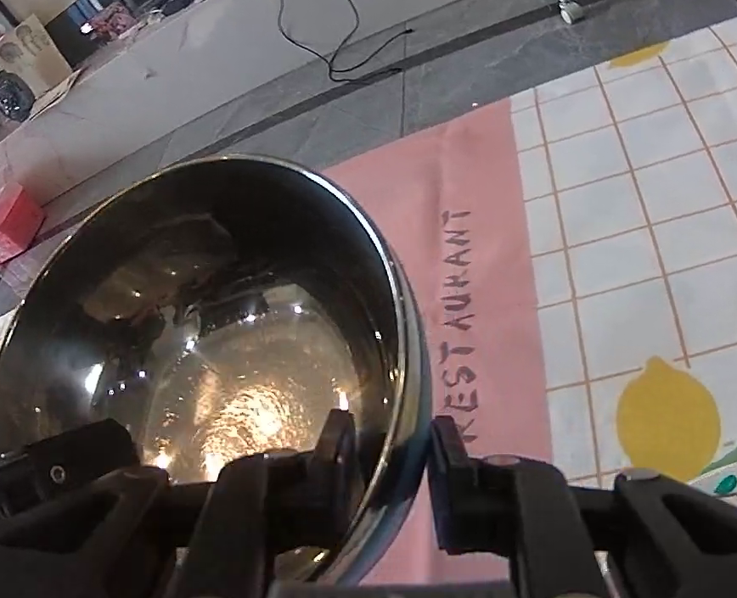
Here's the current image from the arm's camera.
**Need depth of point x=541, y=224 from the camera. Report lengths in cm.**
36.4 cm

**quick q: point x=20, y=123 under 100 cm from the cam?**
No

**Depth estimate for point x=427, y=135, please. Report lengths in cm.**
46.9 cm

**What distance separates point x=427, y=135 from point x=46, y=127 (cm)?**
177.8 cm

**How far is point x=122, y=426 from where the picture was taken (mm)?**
156 mm

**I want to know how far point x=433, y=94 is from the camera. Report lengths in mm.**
1265 mm

